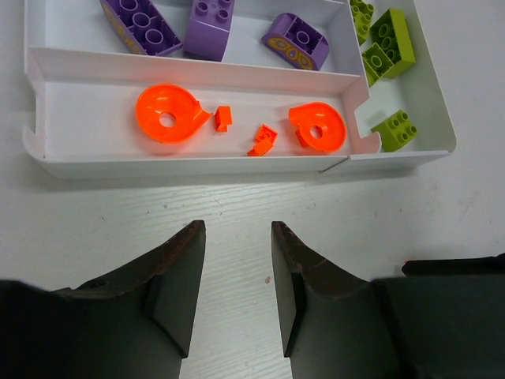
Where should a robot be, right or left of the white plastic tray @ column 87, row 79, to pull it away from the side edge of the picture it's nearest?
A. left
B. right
B
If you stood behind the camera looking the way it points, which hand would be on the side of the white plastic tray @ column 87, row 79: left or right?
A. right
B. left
B
